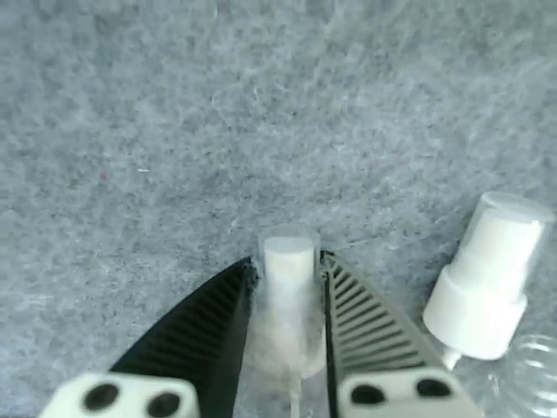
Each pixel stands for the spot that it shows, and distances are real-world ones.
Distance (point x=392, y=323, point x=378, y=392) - 2.2 centimeters.
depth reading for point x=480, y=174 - 9.1 centimeters.
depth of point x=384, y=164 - 9.1 centimeters.
